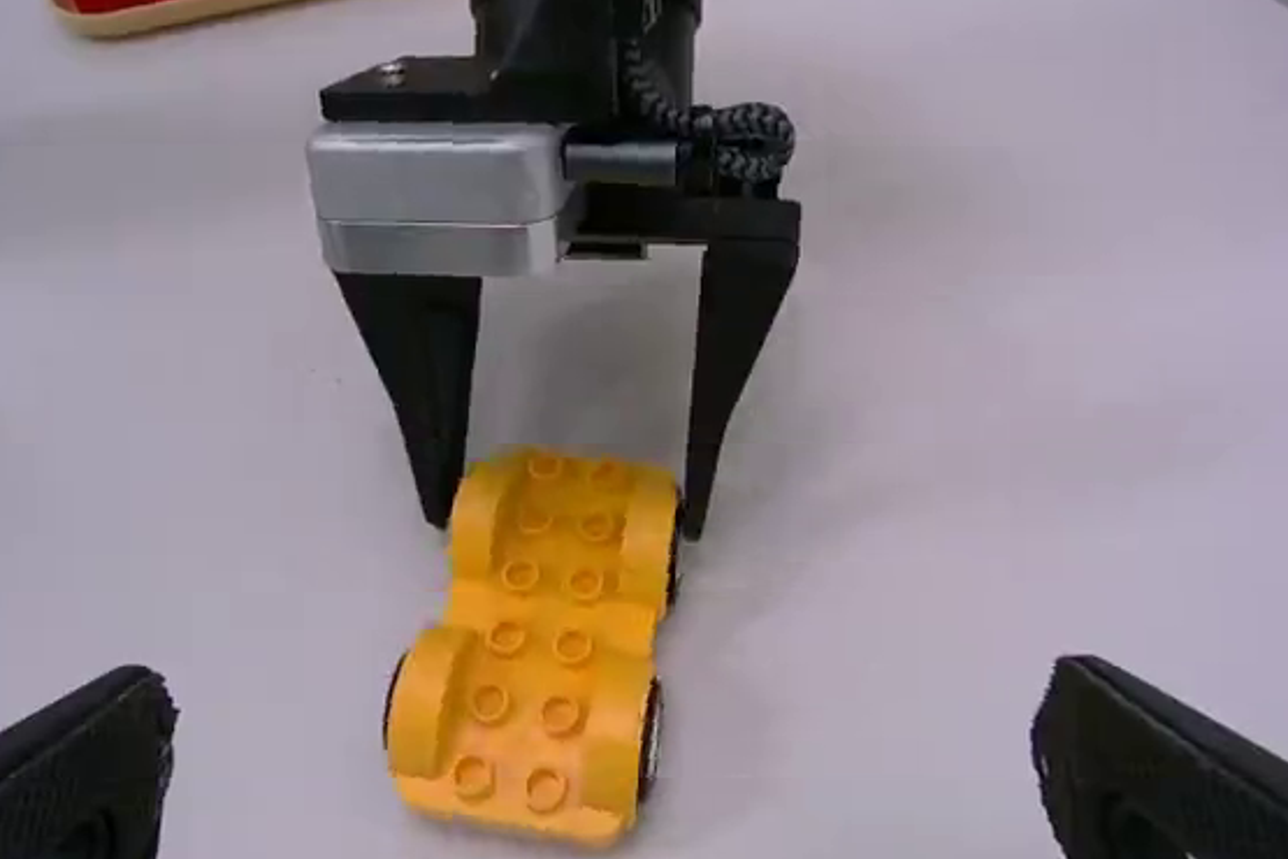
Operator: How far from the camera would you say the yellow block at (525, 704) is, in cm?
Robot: 20.3
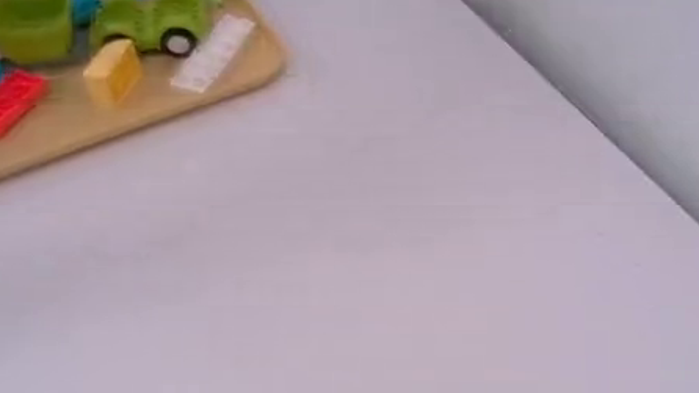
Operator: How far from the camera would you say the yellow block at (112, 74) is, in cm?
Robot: 46.7
